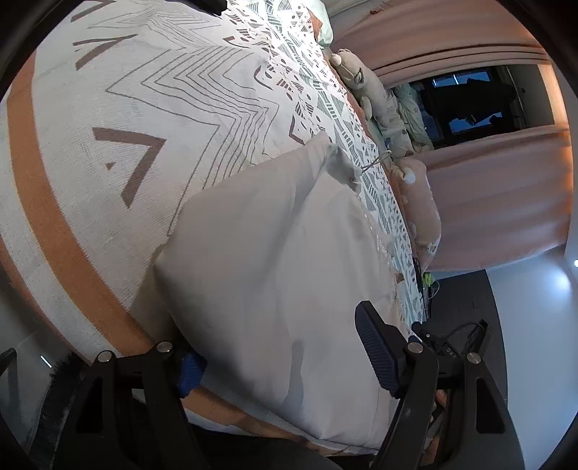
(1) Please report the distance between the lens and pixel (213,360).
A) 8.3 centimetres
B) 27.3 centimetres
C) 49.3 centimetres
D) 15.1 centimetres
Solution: A
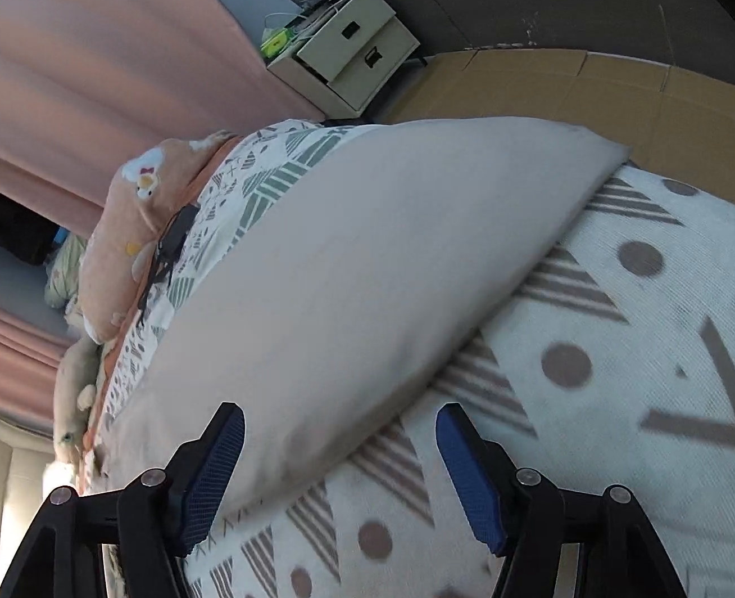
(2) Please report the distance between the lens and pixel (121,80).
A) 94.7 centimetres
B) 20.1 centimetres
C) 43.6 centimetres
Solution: A
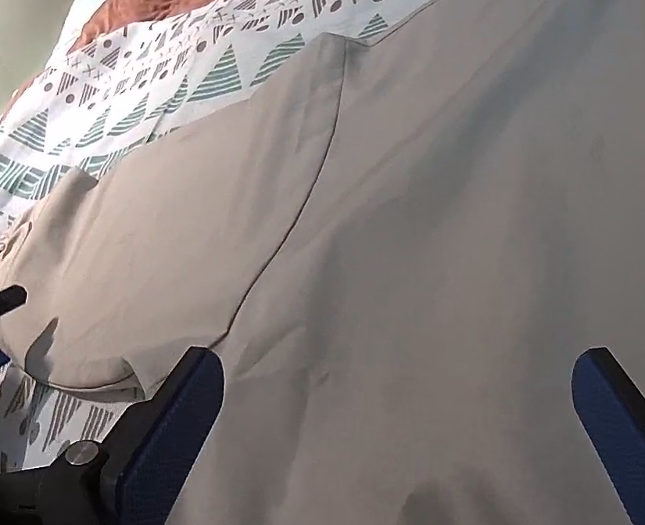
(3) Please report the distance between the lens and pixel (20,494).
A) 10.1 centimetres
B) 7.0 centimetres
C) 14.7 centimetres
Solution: B
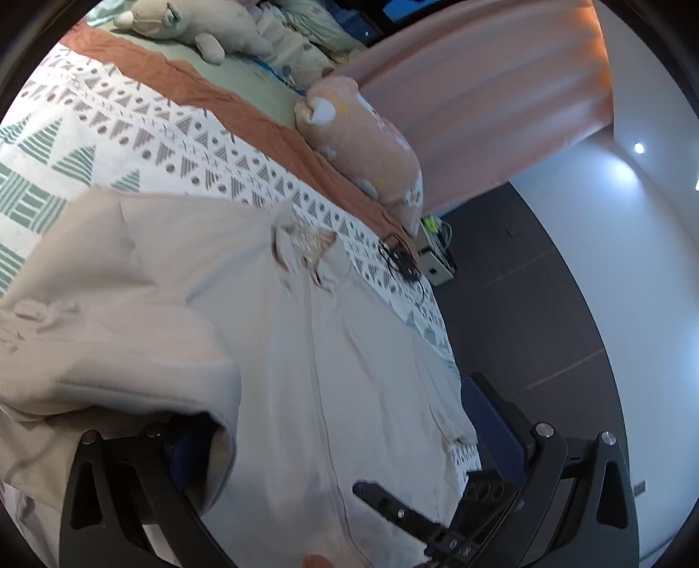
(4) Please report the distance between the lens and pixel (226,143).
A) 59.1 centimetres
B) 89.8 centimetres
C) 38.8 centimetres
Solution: C
